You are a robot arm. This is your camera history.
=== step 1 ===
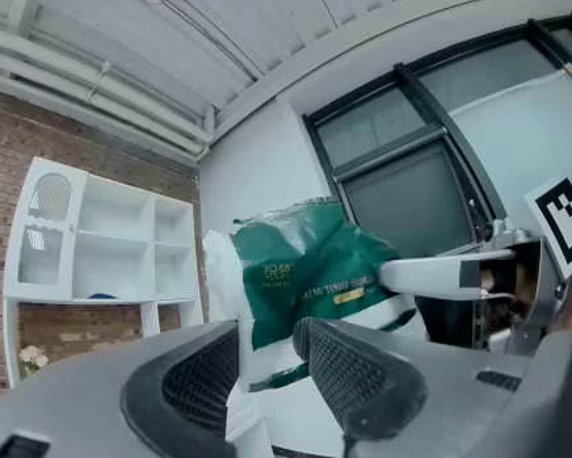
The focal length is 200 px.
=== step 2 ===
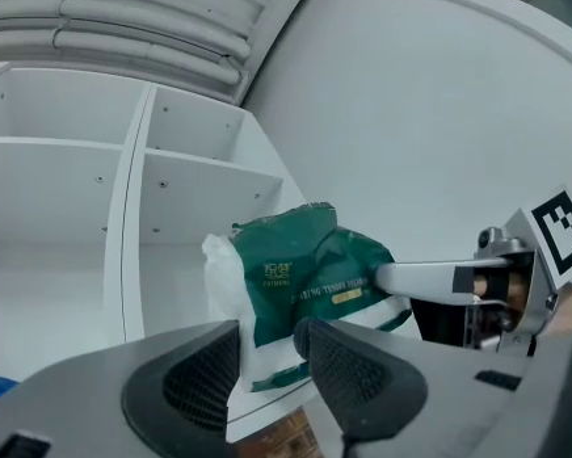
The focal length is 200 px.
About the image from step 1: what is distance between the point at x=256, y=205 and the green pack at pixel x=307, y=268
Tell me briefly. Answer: Just about 130 centimeters.
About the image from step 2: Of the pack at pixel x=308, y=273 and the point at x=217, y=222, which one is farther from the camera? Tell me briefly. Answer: The point at x=217, y=222 is farther.
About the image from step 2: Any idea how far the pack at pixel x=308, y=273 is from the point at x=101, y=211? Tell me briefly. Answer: Around 34 centimeters, point to point.
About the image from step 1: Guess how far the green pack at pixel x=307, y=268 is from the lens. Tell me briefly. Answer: Looks like 13 centimeters.
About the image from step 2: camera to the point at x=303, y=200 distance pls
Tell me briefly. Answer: That's 37 centimeters.
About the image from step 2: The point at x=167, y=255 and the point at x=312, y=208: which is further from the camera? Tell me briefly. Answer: My answer is the point at x=167, y=255.
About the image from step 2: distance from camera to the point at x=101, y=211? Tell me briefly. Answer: 25 centimeters or so.
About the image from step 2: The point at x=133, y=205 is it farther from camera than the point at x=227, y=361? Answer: yep
